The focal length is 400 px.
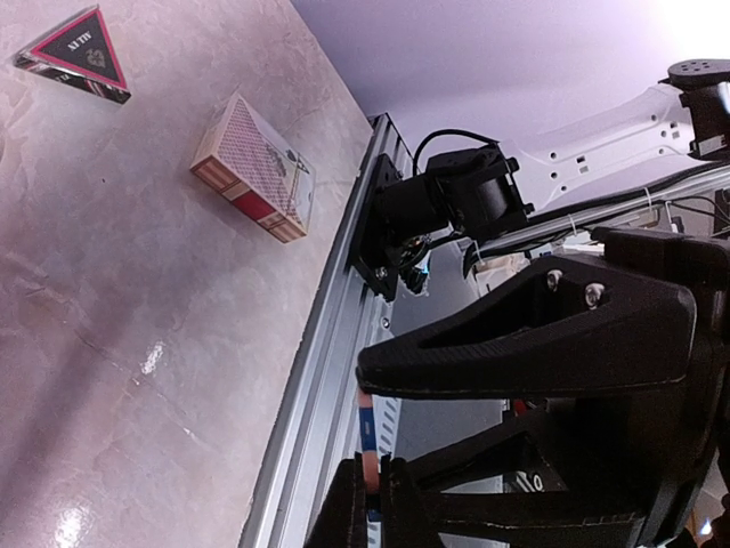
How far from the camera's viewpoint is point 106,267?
0.513 ft

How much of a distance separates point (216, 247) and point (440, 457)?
0.559 ft

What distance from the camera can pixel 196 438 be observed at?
0.571 ft

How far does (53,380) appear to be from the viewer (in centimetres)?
12.1

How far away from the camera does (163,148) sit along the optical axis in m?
0.201

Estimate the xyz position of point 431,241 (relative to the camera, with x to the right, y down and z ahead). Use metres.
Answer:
(0.071, -0.036, 0.437)

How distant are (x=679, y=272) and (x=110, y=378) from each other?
0.207 m

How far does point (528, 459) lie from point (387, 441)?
0.221m

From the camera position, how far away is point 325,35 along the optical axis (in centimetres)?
48.9

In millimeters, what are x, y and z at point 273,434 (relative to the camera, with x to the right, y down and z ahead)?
(-55, 93, 220)

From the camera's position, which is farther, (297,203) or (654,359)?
(297,203)

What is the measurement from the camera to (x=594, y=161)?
0.336 meters

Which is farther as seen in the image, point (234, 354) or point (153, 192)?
point (234, 354)

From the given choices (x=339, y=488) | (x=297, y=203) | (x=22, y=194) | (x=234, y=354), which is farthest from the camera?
(x=297, y=203)

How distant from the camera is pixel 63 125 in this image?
14.5 cm

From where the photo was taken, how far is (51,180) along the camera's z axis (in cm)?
13.7

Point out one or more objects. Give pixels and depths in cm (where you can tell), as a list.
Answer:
- aluminium rail (332, 344): 29.7 cm
- striped chip (365, 426)
- card deck (253, 170): 23.8 cm
- dark triangle (79, 51): 14.6 cm

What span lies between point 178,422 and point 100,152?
0.451ft
